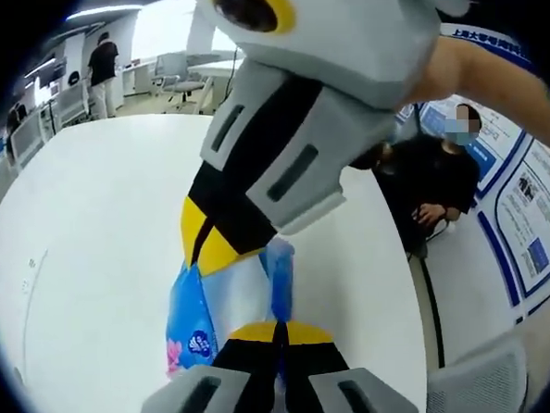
1. I need to know which is nearer the camera, the spot at (390, 337) or the spot at (367, 362). Reply in plain English.
The spot at (367, 362).
2. I need to know which is nearer the camera, the spot at (372, 348) or the spot at (432, 318). Reply in plain English.
The spot at (372, 348).
3. I need to know which is nearer the camera, the spot at (317, 145) or the spot at (129, 182). Reply in plain English.
The spot at (317, 145).
4. Estimate the real-world distance between the spot at (317, 145) and the spot at (372, 348). Reply in plain English.
21.7 centimeters
5. Any idea how far the spot at (129, 182) is from the spot at (291, 229)? Reply in plain English.
My estimate is 29.9 centimeters.
6. What's the length of the vector from the spot at (390, 337) to the spot at (367, 362)? Reply in plain English.
Estimated: 4.7 centimeters.
7. Tell me if the spot at (291, 229) is nearer to the camera than 20 centimeters.
yep
